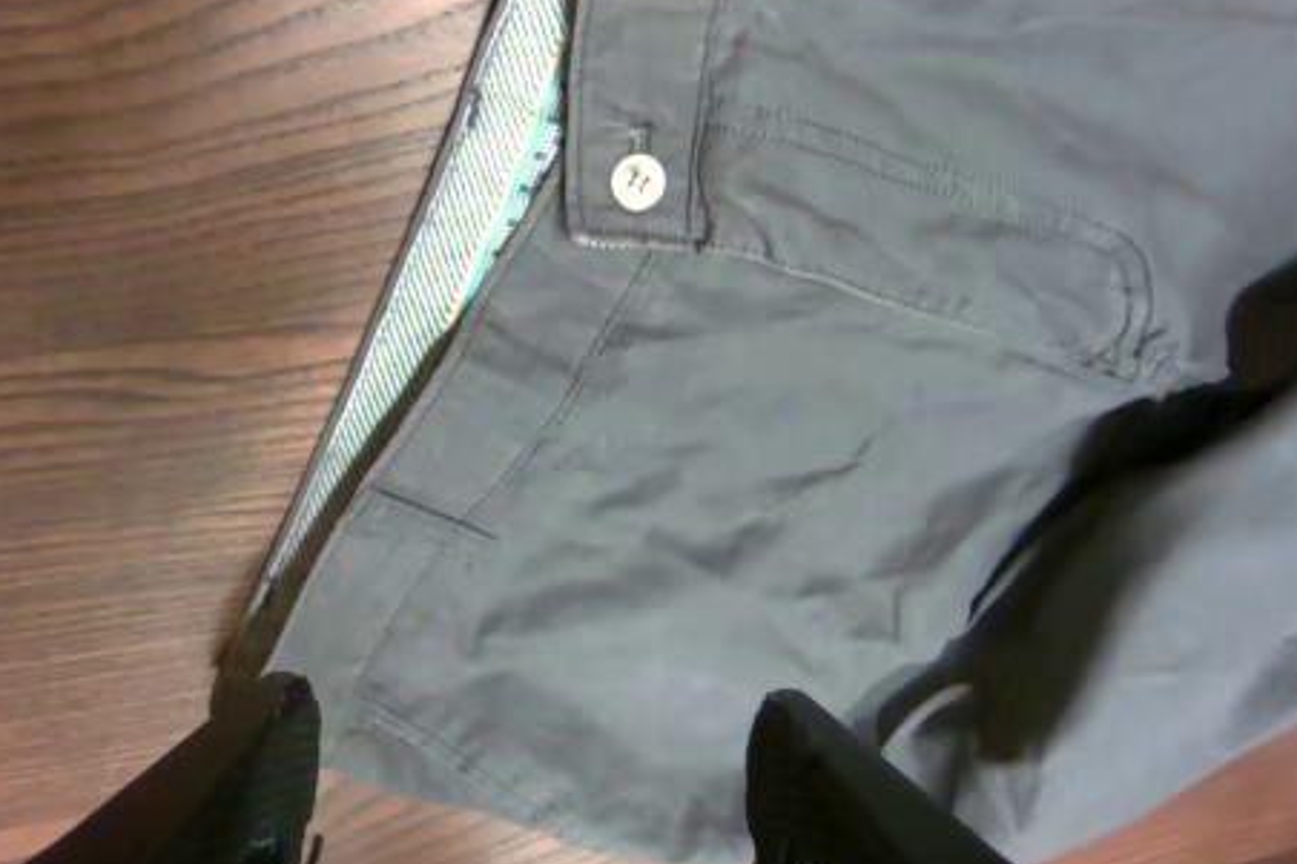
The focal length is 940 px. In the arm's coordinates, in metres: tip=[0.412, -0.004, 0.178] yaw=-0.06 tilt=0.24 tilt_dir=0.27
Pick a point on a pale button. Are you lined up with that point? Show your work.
Pale button: at (635, 173)
Spot straight below the gripper: (386, 275)
Offset right in the picture ≈ 0.073 m
Offset up in the picture ≈ 0.026 m
Picture right, in the arm's axes = (cos(yaw), sin(yaw)) = (cos(-0.06), sin(-0.06)) = (0.998, -0.060)
Picture up, in the arm's axes = (-sin(yaw), cos(yaw)) = (0.060, 0.998)
Move = offset right × picture right + offset up × picture up = 0.073 × (0.998, -0.060) + 0.026 × (0.060, 0.998) = (0.074, 0.022) m
Target = tip + move = (0.412, -0.004) + (0.074, 0.022) = (0.486, 0.018) m
Distance to move = √(0.074² + 0.022²) = 0.077 m
Lined up (within 0.02 m)? 0.077 ≥ 0.02, so no
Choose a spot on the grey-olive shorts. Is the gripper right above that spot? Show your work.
Grey-olive shorts: at (902, 432)
Spot straight below the gripper: (386, 275)
Offset right in the picture ≈ 0.172 m
Offset up in the picture ≈ -0.063 m
Picture right, in the arm's axes = (cos(yaw), sin(yaw)) = (cos(-0.06), sin(-0.06)) = (0.998, -0.060)
Picture up, in the arm's axes = (-sin(yaw), cos(yaw)) = (0.060, 0.998)
Move = offset right × picture right + offset up × picture up = 0.172 × (0.998, -0.060) + (-0.063) × (0.060, 0.998) = (0.168, -0.073) m
Target = tip + move = (0.412, -0.004) + (0.168, -0.073) = (0.580, -0.077) m
Distance to move = √(0.168² + (-0.073)²) = 0.183 m
Lined up (within 0.02 m)? 0.183 ≥ 0.02, so no
